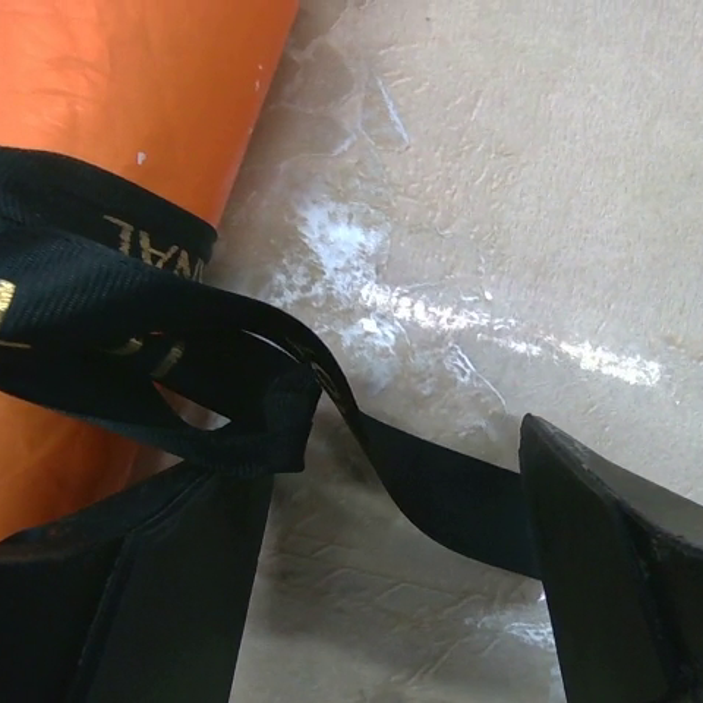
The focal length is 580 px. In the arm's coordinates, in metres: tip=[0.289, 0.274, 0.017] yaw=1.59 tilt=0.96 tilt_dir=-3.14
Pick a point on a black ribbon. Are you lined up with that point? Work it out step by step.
Black ribbon: pixel (63, 296)
Spot straight below the gripper: (394, 429)
Offset right in the image ≈ -0.052 m
Offset up in the image ≈ 0.022 m
Image right, in the arm's axes = (cos(yaw), sin(yaw)) = (cos(1.59), sin(1.59)) = (-0.019, 1.000)
Image up, in the arm's axes = (-sin(yaw), cos(yaw)) = (-1.000, -0.019)
Move = offset right × image right + offset up × image up = -0.052 × (-0.019, 1.000) + 0.022 × (-1.000, -0.019) = (-0.021, -0.052) m
Target = tip + move = (0.289, 0.274) + (-0.021, -0.052) = (0.268, 0.222) m
Length of the move = √((-0.021)² + (-0.052)²) = 0.056 m
Lined up (within 0.02 m)? 0.056 ≥ 0.02, so no
